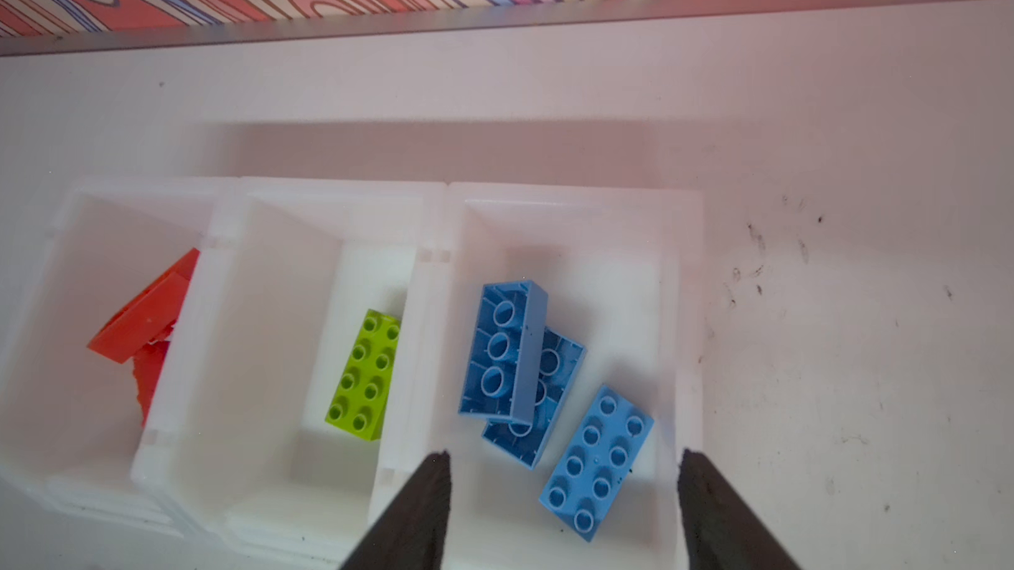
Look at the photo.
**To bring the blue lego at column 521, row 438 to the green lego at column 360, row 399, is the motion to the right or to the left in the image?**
Left.

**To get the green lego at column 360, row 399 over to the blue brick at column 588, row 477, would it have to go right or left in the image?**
Right.

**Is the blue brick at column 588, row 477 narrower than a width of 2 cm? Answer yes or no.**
No.

